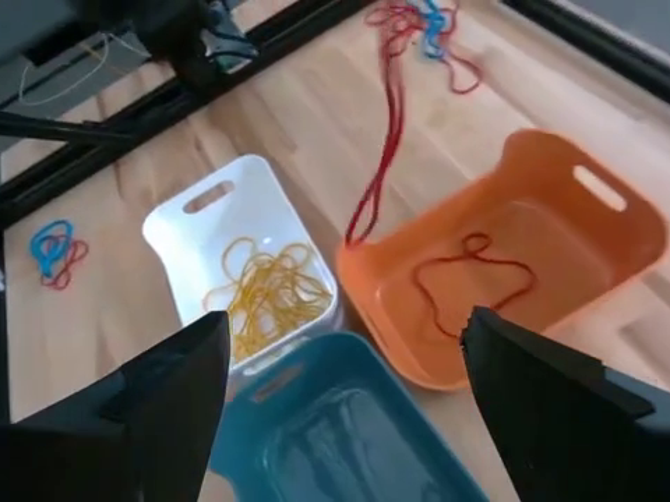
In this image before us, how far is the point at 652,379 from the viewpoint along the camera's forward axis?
33.4 cm

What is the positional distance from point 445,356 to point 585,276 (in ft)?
0.425

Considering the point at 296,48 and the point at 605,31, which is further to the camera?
the point at 296,48

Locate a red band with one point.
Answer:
[466, 272]

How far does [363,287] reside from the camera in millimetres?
401

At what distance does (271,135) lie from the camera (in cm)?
56.6

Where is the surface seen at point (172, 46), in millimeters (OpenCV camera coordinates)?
(-206, -259, 561)

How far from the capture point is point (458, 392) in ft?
1.192

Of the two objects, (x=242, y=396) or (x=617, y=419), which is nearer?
(x=617, y=419)

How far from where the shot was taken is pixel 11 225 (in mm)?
627

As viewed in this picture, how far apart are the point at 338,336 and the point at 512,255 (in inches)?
7.03

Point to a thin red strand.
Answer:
(385, 148)

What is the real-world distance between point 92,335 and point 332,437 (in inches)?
11.80

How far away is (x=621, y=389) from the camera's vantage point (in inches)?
2.72

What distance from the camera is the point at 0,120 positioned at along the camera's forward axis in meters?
0.532

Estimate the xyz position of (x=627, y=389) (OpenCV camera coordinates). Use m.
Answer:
(0.043, 0.021, 0.069)

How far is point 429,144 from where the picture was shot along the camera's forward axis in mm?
492

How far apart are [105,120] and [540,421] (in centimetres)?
70.2

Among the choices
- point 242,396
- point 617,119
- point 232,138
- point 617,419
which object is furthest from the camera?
point 232,138
